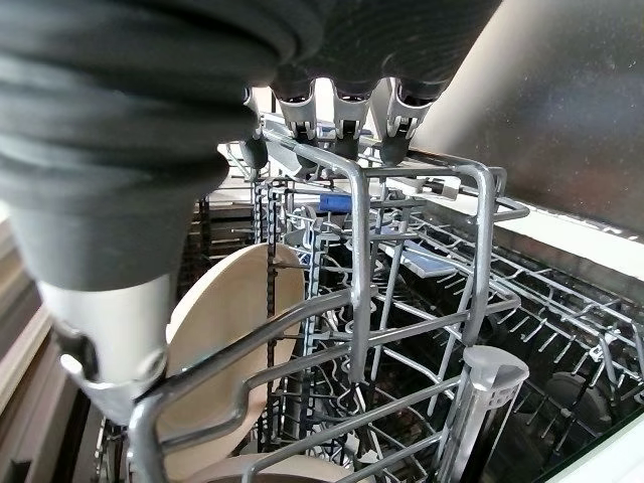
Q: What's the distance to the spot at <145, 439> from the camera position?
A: 3.2 in
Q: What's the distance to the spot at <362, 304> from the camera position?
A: 4.2 in
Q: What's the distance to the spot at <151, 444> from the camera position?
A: 3.3 in
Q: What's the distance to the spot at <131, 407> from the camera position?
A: 3.1 in
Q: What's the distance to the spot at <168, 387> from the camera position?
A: 3.2 in
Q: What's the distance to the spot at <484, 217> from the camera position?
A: 3.7 in
